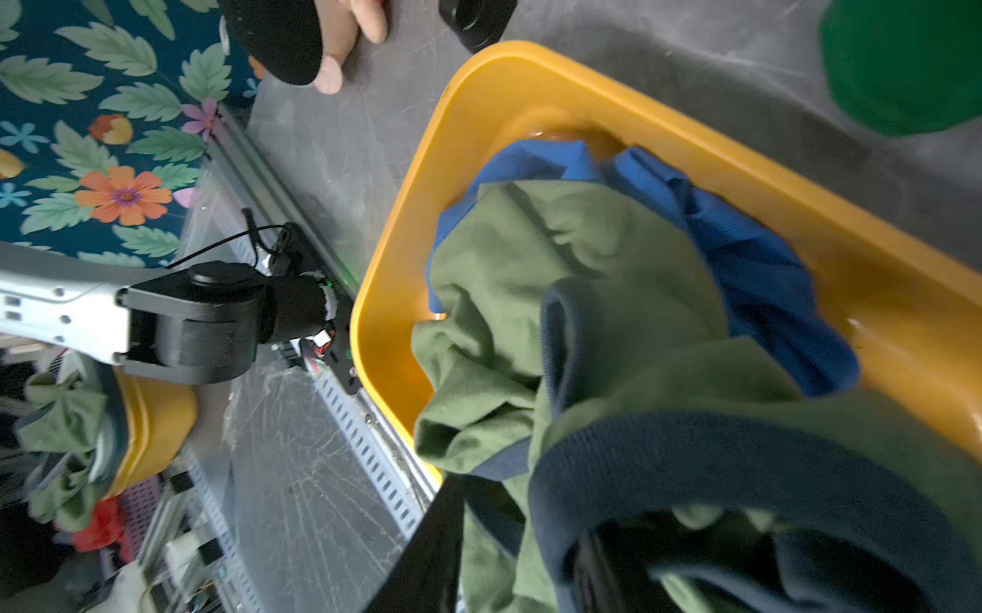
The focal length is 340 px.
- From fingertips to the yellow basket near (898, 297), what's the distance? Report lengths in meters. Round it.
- around 0.19 meters
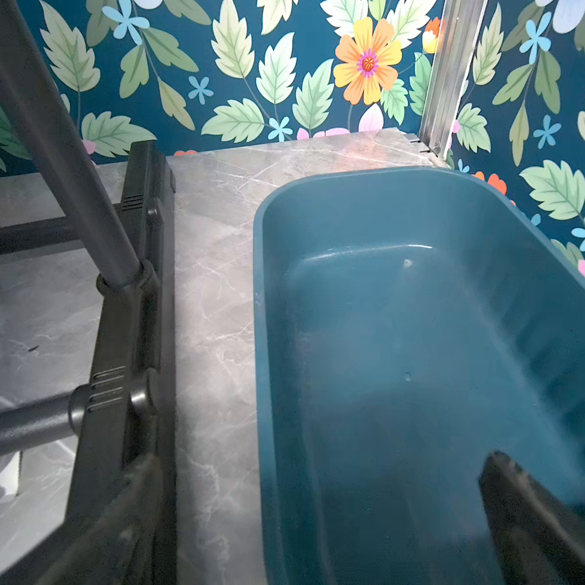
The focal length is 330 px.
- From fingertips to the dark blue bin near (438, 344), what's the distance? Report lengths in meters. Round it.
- around 0.15 meters
